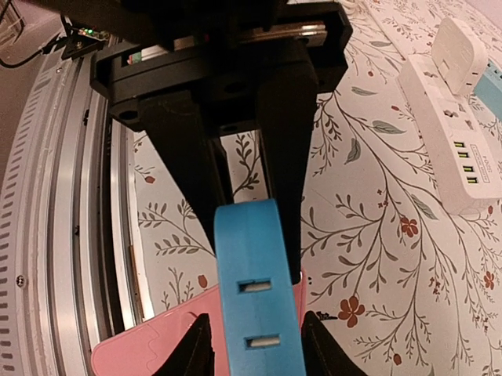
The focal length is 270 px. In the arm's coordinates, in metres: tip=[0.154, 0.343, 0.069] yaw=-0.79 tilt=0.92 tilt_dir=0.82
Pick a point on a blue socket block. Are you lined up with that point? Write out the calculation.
Blue socket block: pixel (260, 320)
Where the gripper would land if lowered straight down: (255, 324)
Error right in the picture ≈ 0.004 m
Error up in the picture ≈ 0.002 m
Picture right, in the arm's axes = (cos(yaw), sin(yaw)) = (cos(-0.79), sin(-0.79)) = (0.704, -0.710)
Picture up, in the arm's axes = (-sin(yaw), cos(yaw)) = (0.710, 0.704)
Move = error right · picture right + error up · picture up = 0.004 · (0.704, -0.710) + 0.002 · (0.710, 0.704) = (0.004, -0.001) m
Goal = tip + move = (0.154, 0.343) + (0.004, -0.001) = (0.158, 0.342) m
Length of the move = √(0.004² + (-0.001)²) = 0.004 m
Lined up (within 0.02 m)? 0.004 < 0.02, so yes
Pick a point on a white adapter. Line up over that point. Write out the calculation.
White adapter: pixel (469, 184)
Where the gripper would land if lowered straight down: (255, 324)
Error right in the picture ≈ 0.153 m
Error up in the picture ≈ 0.071 m
Picture right, in the arm's axes = (cos(yaw), sin(yaw)) = (cos(-0.79), sin(-0.79)) = (0.704, -0.710)
Picture up, in the arm's axes = (-sin(yaw), cos(yaw)) = (0.710, 0.704)
Move = error right · picture right + error up · picture up = 0.153 · (0.704, -0.710) + 0.071 · (0.710, 0.704) = (0.158, -0.059) m
Goal = tip + move = (0.154, 0.343) + (0.158, -0.059) = (0.312, 0.284) m
Length of the move = √(0.158² + (-0.059)²) = 0.169 m
Lined up before moving (within 0.02 m)? 0.169 ≥ 0.02, so no
